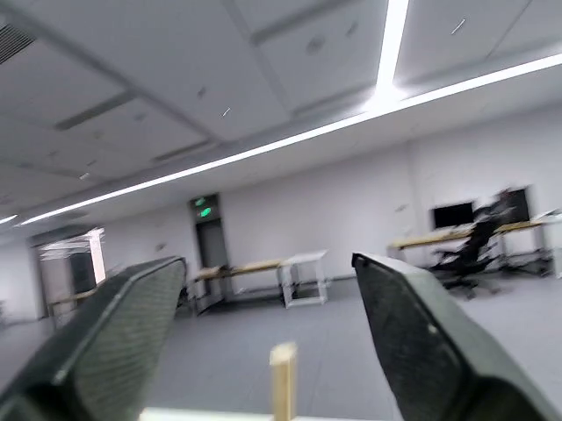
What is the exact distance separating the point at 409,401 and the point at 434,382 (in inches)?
0.56

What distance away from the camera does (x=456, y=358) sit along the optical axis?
0.163ft

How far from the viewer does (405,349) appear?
0.07 meters

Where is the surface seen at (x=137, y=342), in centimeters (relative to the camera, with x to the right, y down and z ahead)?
(-3.6, 2.8, 6.8)

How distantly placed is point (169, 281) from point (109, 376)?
30 mm

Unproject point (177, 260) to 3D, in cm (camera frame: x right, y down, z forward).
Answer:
(-3.5, 1.0, 9.2)

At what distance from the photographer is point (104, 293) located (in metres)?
0.07

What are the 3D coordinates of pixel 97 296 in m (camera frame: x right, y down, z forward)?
(-0.045, 0.017, 0.067)

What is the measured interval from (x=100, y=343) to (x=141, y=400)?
22mm

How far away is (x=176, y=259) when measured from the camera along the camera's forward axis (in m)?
0.09

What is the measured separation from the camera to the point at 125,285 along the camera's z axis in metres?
0.07

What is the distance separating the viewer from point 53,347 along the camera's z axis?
0.05m

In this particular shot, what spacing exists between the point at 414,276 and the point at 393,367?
0.03 m

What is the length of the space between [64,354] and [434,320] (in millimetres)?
76

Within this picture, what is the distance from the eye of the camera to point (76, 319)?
0.200 feet

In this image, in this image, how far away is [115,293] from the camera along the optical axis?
0.217 feet

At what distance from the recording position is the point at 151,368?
72 mm
